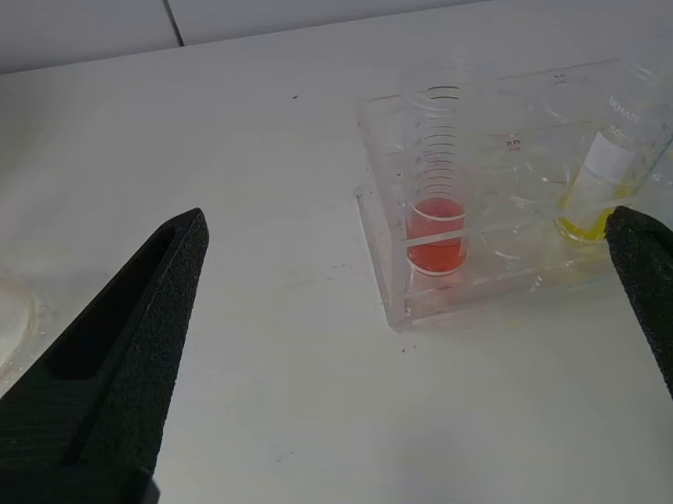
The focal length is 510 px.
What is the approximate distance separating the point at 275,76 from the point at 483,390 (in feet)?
0.84

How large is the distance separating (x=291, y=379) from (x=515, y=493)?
10.8 cm

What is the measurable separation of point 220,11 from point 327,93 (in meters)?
0.11

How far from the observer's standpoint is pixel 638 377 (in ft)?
0.74

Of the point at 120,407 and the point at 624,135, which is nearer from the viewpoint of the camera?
the point at 120,407

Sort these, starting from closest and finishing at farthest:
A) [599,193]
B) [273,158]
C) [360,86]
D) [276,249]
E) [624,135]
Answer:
[624,135] < [599,193] < [276,249] < [273,158] < [360,86]

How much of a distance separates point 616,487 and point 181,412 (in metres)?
0.19

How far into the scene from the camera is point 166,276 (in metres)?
0.10

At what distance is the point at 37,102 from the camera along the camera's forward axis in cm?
36.3

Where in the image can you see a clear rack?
[381,275]

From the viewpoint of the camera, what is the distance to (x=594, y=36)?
0.36 m

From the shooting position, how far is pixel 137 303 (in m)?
0.09

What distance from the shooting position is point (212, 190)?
30.7 centimetres

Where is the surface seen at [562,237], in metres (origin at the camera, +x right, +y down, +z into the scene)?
(0.122, -0.008, 0.265)

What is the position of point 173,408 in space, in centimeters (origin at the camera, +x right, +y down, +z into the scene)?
(-7.4, 7.2, 23.7)

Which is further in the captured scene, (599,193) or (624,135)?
(599,193)

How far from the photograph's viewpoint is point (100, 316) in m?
0.09

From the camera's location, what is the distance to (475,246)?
0.868ft
